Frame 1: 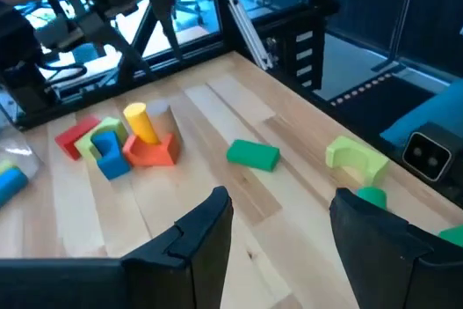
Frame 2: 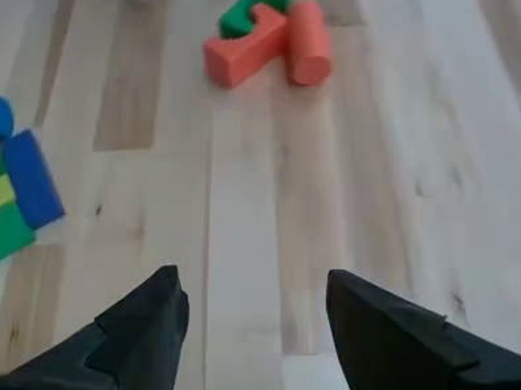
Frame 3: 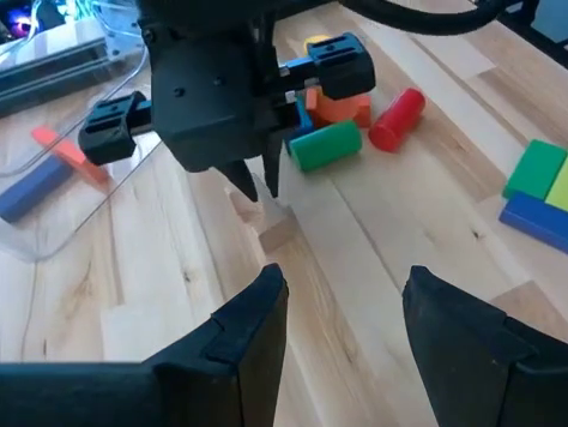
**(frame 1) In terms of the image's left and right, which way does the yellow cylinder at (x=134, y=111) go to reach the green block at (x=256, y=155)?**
Right.

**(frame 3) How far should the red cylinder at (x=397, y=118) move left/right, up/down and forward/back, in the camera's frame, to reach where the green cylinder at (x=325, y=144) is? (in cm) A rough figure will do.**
Left by 7 cm / down by 2 cm / back by 0 cm.

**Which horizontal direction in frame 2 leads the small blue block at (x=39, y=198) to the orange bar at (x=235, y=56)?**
Right.

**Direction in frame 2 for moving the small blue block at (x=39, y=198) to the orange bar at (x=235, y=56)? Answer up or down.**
Up.

